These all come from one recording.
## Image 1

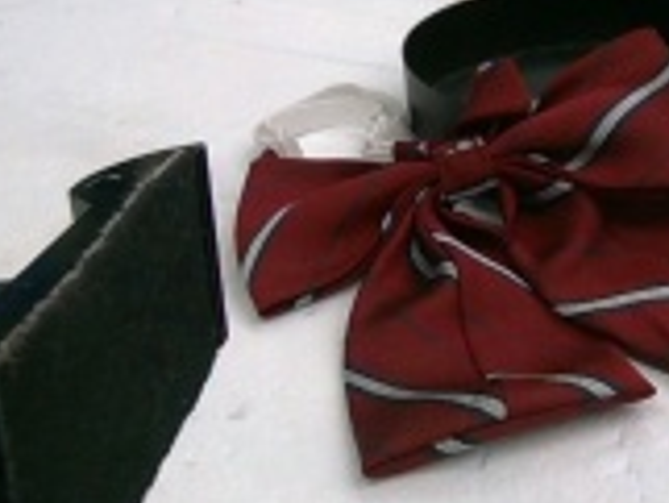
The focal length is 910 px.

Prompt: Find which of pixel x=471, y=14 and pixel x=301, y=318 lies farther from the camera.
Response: pixel x=471, y=14

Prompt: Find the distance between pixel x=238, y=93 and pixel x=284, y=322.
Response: 0.162 m

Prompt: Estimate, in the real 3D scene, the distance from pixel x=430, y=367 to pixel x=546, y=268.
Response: 0.042 m

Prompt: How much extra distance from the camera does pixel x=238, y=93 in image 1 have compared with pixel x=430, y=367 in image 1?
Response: 0.169 m

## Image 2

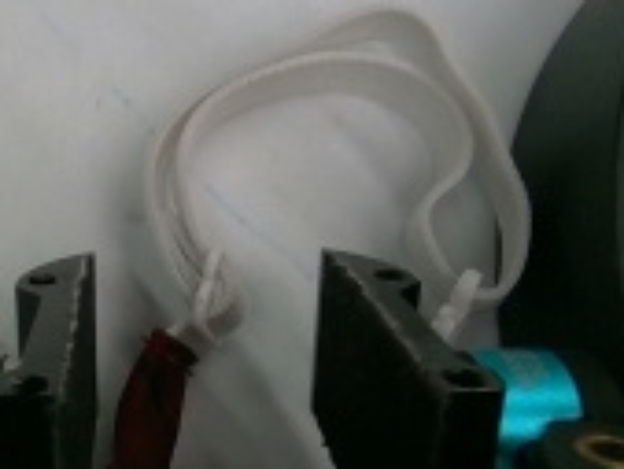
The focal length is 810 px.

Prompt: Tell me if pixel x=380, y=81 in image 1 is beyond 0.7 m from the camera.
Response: no

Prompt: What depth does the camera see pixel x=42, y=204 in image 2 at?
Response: 0.115 m

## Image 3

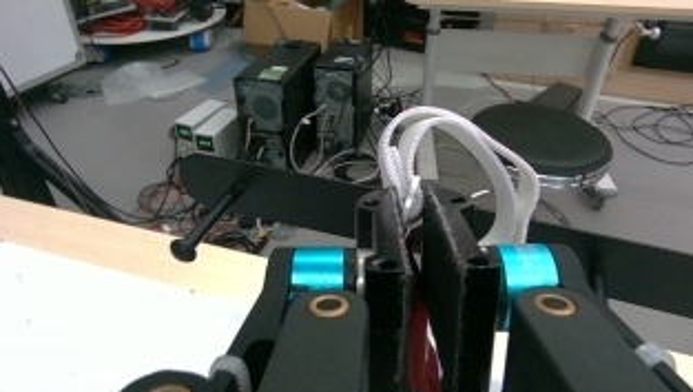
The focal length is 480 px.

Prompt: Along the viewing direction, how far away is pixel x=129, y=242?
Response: 0.470 m

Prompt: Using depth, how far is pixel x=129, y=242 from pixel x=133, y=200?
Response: 1.254 m

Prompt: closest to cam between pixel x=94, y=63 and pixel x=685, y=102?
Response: pixel x=685, y=102

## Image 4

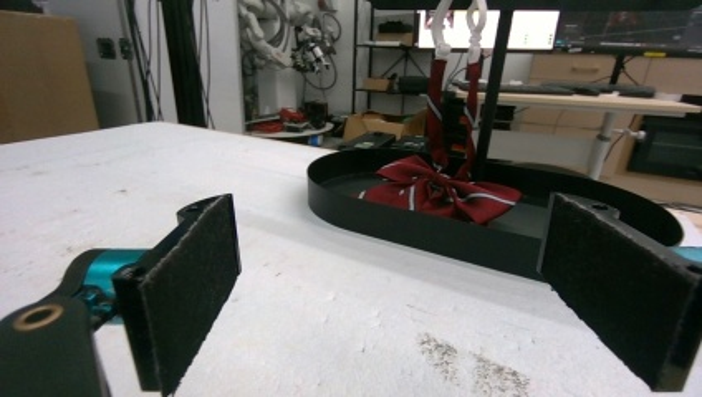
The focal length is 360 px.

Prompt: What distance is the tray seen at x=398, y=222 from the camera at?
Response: 0.265 m

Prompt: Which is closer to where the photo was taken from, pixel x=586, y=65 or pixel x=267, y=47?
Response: pixel x=586, y=65

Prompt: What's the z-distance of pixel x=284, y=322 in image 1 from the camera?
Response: 0.234 m

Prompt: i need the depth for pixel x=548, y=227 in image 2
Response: 0.120 m

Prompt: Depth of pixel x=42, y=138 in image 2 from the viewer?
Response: 0.117 m

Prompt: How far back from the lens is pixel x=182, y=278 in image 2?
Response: 0.116 m

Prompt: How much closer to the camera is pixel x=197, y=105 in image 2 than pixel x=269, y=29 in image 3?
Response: 2.426 m

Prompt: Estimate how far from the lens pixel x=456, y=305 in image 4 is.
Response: 0.210 m

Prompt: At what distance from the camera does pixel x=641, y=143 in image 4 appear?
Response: 2.114 m

